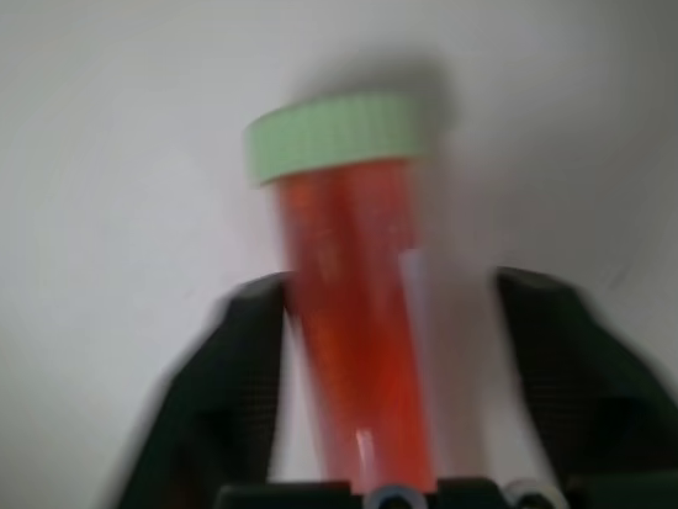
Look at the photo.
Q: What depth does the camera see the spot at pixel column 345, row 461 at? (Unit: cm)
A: 10.5 centimeters or so.
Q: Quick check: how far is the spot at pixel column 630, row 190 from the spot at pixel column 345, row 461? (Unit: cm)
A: They're about 9.1 centimeters apart.
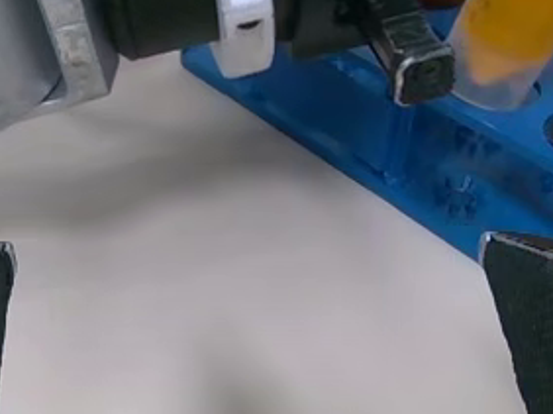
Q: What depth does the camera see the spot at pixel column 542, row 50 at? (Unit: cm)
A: 21.9 centimeters or so.
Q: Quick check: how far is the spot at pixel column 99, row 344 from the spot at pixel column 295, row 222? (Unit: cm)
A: They're about 7.8 centimeters apart.
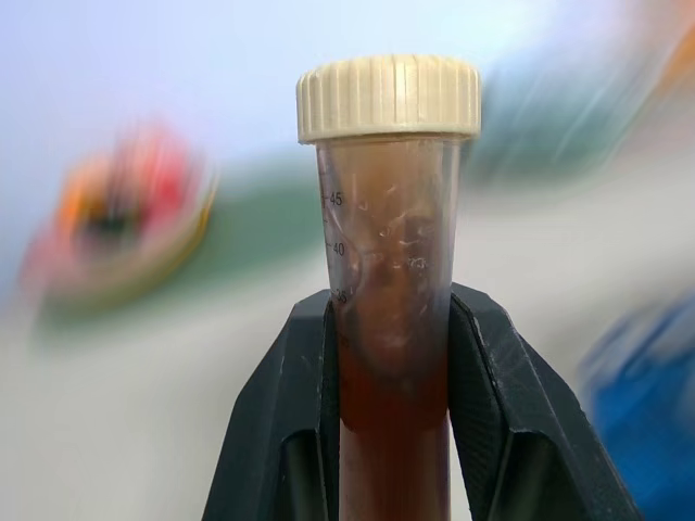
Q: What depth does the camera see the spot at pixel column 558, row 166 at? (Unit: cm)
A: 39.4 centimeters or so.
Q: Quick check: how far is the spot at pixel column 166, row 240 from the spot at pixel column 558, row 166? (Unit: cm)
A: They're about 38.4 centimeters apart.
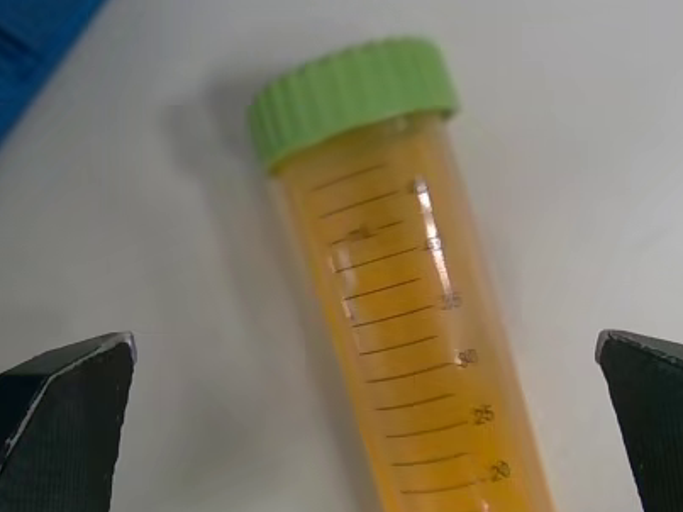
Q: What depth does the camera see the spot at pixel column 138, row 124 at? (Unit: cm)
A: 13.8 centimeters or so.
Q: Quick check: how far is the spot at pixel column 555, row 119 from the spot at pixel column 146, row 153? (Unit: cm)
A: They're about 8.1 centimeters apart.
